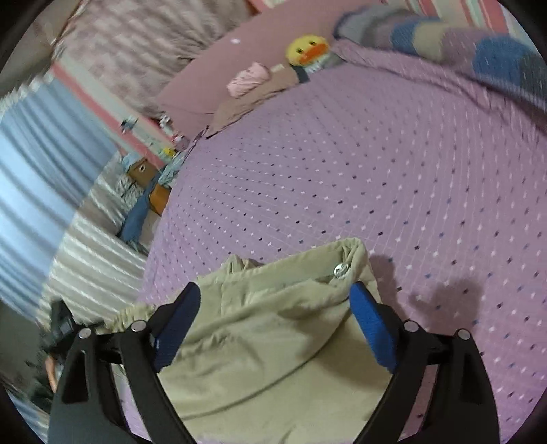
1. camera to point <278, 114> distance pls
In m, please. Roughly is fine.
It's 0.87 meters away.
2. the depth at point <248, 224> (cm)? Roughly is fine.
Maybe 55 centimeters.
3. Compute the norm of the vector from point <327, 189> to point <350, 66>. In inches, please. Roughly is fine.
That's roughly 34 inches.
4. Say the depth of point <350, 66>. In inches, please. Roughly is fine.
32 inches.
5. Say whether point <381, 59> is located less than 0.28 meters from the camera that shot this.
no
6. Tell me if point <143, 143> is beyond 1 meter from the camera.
yes
